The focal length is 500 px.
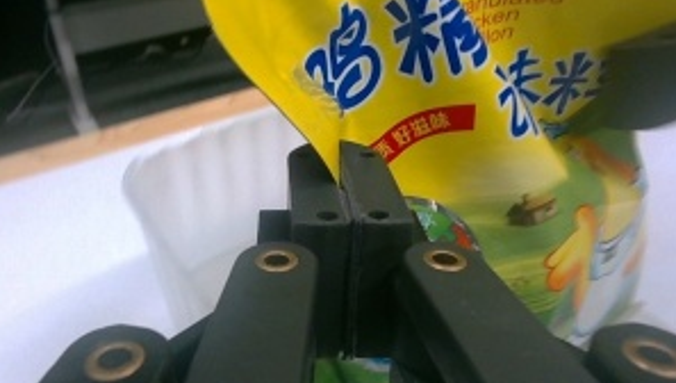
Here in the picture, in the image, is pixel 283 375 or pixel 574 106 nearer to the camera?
pixel 283 375

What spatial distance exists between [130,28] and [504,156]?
1.767 m

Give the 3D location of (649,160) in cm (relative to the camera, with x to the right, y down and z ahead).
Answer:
(23.7, -2.3, 39.6)

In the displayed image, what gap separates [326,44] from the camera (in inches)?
4.01

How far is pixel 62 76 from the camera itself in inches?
59.87

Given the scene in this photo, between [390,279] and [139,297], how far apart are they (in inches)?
8.26

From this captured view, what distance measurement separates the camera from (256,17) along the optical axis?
0.306 feet

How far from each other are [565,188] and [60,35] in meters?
1.641

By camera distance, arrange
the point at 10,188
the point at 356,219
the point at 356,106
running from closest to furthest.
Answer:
the point at 356,219 < the point at 356,106 < the point at 10,188

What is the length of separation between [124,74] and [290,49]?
2034mm

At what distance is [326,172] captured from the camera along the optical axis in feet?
0.340

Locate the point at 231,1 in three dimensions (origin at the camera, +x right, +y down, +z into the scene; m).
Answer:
(-0.020, -0.035, 0.089)

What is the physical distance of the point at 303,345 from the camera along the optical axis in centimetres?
5.9

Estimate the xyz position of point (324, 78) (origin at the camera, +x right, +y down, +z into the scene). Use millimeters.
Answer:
(-3, -24, 104)

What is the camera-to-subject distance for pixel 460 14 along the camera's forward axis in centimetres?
10.6

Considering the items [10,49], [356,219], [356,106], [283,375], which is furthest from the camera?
[10,49]

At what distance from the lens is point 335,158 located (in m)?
0.105

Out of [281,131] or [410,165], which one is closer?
[410,165]

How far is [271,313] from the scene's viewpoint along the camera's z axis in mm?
64

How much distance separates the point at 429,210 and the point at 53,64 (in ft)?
5.678

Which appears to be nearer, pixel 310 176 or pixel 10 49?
pixel 310 176

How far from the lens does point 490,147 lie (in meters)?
0.117

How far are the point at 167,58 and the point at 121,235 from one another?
195.3 cm
